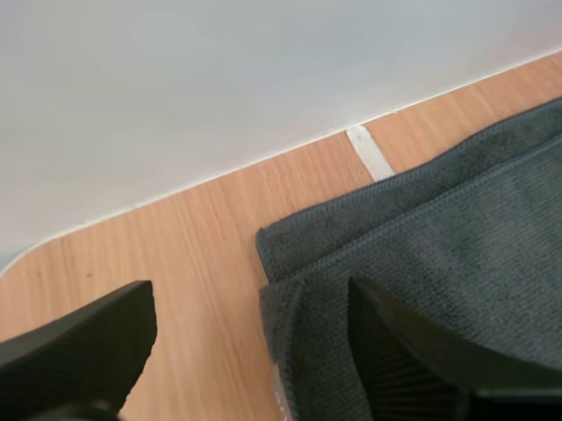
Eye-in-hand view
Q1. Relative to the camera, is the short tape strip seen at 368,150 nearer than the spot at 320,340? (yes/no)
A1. No.

